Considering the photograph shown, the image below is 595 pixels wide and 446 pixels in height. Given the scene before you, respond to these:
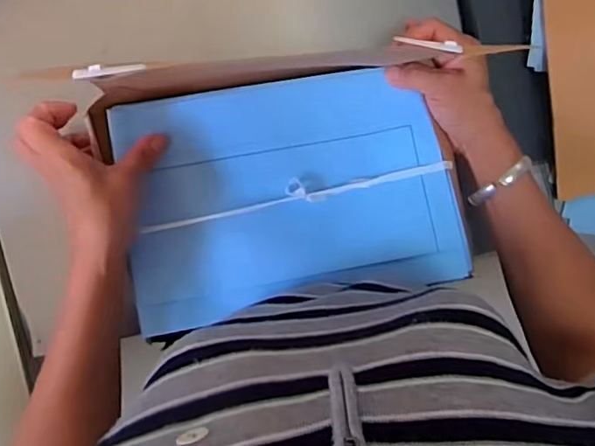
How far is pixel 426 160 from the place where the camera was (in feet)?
1.76

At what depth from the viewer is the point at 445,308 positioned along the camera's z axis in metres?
0.39

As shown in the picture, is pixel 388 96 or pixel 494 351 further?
pixel 388 96

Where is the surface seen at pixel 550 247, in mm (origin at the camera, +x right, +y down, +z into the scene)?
(215, 21, 484)

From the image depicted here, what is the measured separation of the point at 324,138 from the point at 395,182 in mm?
85

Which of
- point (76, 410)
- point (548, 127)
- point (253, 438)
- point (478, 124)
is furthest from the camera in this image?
point (548, 127)

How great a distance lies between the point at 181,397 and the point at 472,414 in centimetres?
16.8

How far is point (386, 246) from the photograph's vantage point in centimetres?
54.2

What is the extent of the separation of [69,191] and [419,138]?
0.31m

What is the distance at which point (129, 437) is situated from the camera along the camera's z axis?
331 millimetres

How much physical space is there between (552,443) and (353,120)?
1.160ft

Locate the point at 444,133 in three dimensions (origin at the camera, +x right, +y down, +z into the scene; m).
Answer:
(0.139, -0.085, 0.543)

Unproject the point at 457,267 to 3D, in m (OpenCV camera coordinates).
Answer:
(0.143, 0.040, 0.515)

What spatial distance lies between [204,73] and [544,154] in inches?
13.77

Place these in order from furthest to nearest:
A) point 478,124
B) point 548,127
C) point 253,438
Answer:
point 548,127 > point 478,124 > point 253,438

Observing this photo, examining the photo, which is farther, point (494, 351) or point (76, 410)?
point (76, 410)

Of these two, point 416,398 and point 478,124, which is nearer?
point 416,398

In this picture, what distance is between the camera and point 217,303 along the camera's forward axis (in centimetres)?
54.4

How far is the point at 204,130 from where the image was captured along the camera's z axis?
563 millimetres

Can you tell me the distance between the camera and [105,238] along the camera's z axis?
1.586 feet

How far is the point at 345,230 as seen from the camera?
21.76 inches

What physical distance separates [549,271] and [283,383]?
26.8cm

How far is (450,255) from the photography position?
1.695ft
